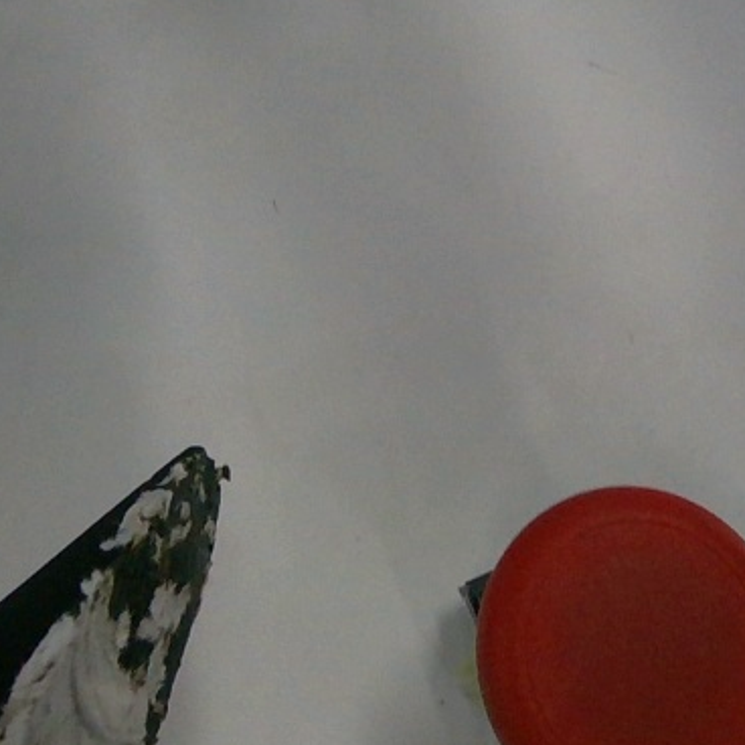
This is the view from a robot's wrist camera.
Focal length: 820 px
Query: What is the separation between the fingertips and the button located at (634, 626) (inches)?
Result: 0.7in
